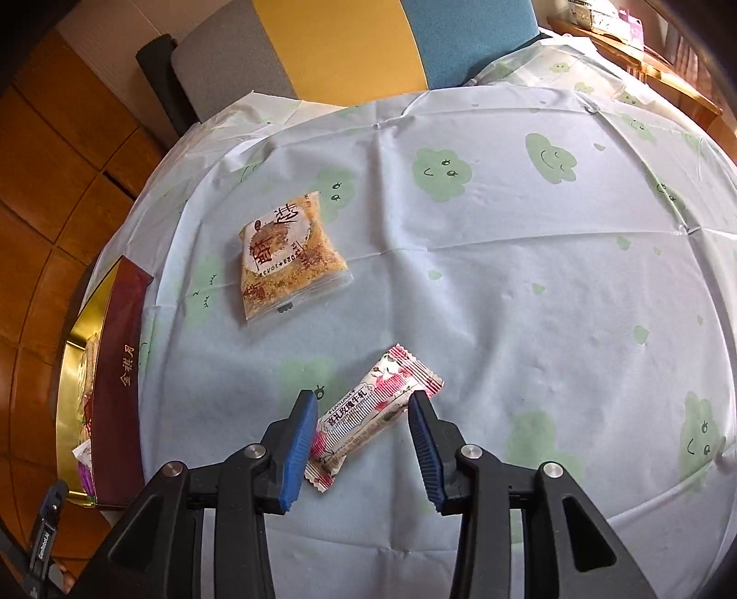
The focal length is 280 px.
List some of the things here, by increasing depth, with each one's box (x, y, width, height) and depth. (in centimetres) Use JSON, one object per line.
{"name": "pink white candy bar", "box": [305, 345, 138, 147], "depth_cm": 11.7}
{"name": "packaged brown cracker", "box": [240, 192, 111, 128], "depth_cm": 17.6}

